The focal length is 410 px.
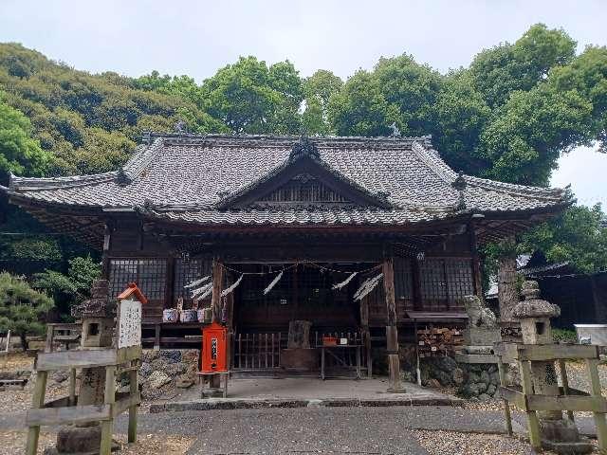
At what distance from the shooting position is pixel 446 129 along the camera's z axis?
31.2m

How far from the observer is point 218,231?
11.1 metres

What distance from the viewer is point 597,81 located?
1027 inches

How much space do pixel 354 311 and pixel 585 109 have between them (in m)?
20.9

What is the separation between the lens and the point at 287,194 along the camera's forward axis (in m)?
14.2

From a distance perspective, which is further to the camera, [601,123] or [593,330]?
[601,123]

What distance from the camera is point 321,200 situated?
46.3 feet

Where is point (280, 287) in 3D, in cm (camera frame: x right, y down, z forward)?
(-86, 222, 1515)

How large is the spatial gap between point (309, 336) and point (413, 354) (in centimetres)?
353

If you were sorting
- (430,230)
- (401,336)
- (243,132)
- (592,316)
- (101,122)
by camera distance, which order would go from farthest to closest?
1. (243,132)
2. (101,122)
3. (592,316)
4. (401,336)
5. (430,230)

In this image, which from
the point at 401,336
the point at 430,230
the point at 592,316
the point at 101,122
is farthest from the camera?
the point at 101,122

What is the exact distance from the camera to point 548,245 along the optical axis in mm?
23203

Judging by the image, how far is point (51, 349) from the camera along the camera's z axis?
1280cm

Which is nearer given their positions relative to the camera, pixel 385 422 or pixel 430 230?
pixel 385 422

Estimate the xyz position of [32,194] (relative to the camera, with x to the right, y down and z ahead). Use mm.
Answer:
(-8207, -992, 12477)

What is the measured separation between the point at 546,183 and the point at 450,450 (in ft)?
80.2

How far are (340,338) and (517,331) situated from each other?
5.39 m

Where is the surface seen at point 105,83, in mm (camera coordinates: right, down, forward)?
(-20280, -14736, 42219)

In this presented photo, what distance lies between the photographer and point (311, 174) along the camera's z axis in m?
14.2

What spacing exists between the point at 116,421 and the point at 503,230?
46.1ft

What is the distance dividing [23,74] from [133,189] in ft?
112

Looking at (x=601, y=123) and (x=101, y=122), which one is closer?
(x=601, y=123)

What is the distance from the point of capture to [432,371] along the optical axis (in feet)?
42.1
